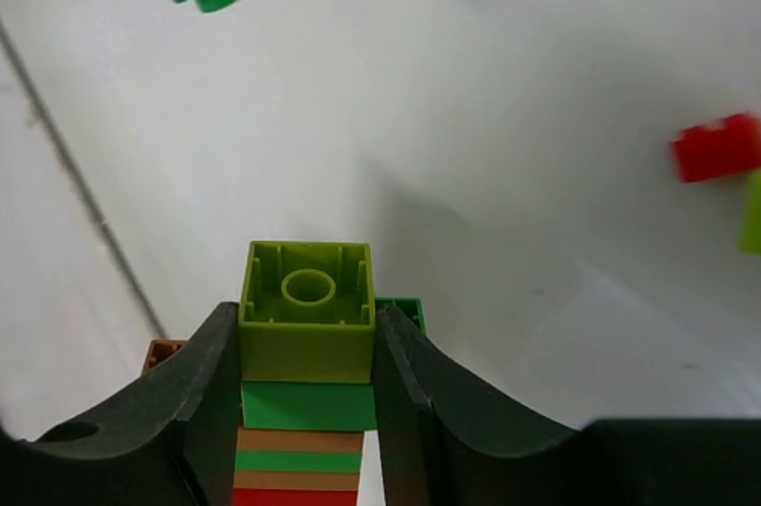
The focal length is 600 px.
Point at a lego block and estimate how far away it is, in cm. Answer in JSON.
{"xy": [305, 302], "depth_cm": 14.0}
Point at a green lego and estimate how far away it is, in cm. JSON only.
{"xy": [285, 406], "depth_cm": 14.2}
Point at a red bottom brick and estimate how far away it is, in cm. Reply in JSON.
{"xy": [255, 505], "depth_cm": 15.5}
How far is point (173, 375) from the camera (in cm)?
9.8
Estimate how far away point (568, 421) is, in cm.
17.5
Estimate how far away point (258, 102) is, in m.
0.244
